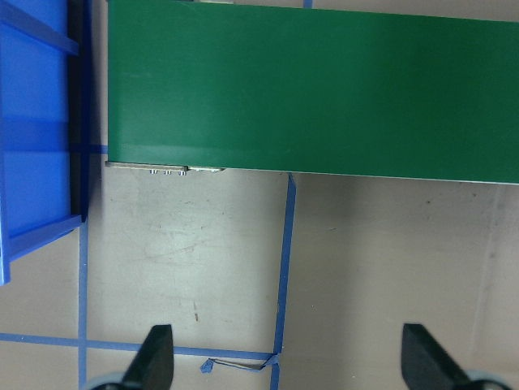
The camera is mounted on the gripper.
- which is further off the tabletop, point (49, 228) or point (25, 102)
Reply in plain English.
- The one that's higher is point (25, 102).
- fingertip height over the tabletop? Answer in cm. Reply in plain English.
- To bring its tips level with the tabletop, the hand must descend 28.0 cm.
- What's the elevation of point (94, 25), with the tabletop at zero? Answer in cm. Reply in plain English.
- Point (94, 25) is 0.0 cm above the tabletop.
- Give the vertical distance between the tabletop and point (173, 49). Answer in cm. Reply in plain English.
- Measured up from the tabletop, point (173, 49) is at 6.9 cm.
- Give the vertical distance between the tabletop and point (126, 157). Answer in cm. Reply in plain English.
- Measured up from the tabletop, point (126, 157) is at 7.0 cm.
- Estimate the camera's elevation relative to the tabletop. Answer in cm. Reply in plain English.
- The lens's height over the tabletop is 43.1 cm.
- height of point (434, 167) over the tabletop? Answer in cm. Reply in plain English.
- Point (434, 167) is 7.0 cm above the tabletop.
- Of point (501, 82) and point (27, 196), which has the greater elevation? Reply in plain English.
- The one that's higher is point (27, 196).
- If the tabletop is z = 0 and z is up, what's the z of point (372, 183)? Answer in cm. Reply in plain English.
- Point (372, 183) is 0.0 cm above the tabletop.
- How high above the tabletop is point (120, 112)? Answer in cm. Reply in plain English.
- Measured up from the tabletop, point (120, 112) is at 6.9 cm.
